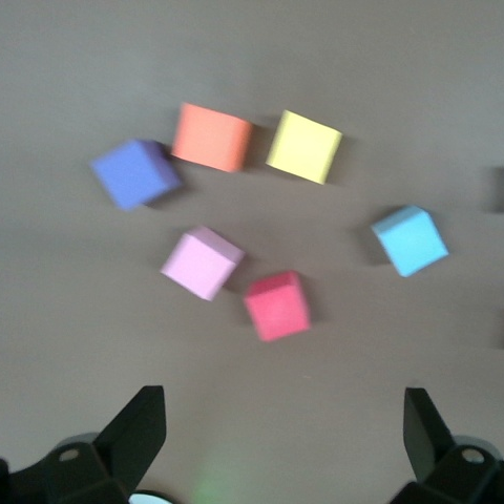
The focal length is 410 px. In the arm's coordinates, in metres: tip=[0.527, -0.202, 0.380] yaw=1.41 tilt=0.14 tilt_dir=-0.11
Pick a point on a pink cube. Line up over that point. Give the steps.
Pink cube: pixel (203, 259)
Going straight down, the gripper lands at: (300, 237)
Error right in the picture: about -0.114 m
Error up in the picture: about -0.013 m
Picture right, in the arm's axes = (cos(yaw), sin(yaw)) = (cos(1.41), sin(1.41)) = (0.160, 0.987)
Picture up, in the arm's axes = (-sin(yaw), cos(yaw)) = (-0.987, 0.160)
Move = error right * picture right + error up * picture up = -0.114 * (0.160, 0.987) + (-0.013) * (-0.987, 0.160) = (-0.005, -0.115) m
Goal = tip + move = (0.527, -0.202) + (-0.005, -0.115) = (0.522, -0.317) m
Length of the move = sqrt((-0.005)^2 + (-0.115)^2) = 0.115 m
Lined up before moving (within 0.02 m)? 0.115 >= 0.02, so no
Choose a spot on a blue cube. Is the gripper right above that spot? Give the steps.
Blue cube: pixel (410, 238)
Going straight down, the gripper lands at: (300, 237)
Error right in the picture: about 0.131 m
Error up in the picture: about 0.008 m
Picture right, in the arm's axes = (cos(yaw), sin(yaw)) = (cos(1.41), sin(1.41)) = (0.160, 0.987)
Picture up, in the arm's axes = (-sin(yaw), cos(yaw)) = (-0.987, 0.160)
Move = error right * picture right + error up * picture up = 0.131 * (0.160, 0.987) + 0.008 * (-0.987, 0.160) = (0.013, 0.131) m
Goal = tip + move = (0.527, -0.202) + (0.013, 0.131) = (0.540, -0.071) m
Length of the move = sqrt(0.013^2 + 0.131^2) = 0.132 m
Lined up (within 0.02 m)? 0.132 >= 0.02, so no
